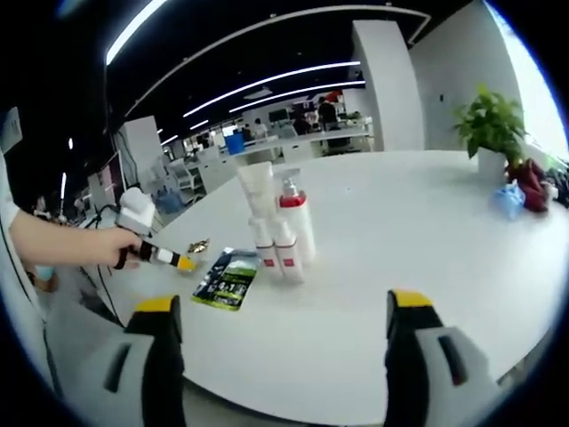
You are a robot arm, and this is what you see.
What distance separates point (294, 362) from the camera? 0.16 m
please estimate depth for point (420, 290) 0.20 m
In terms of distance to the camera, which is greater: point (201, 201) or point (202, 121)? point (202, 121)
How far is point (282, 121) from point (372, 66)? 3.45 m
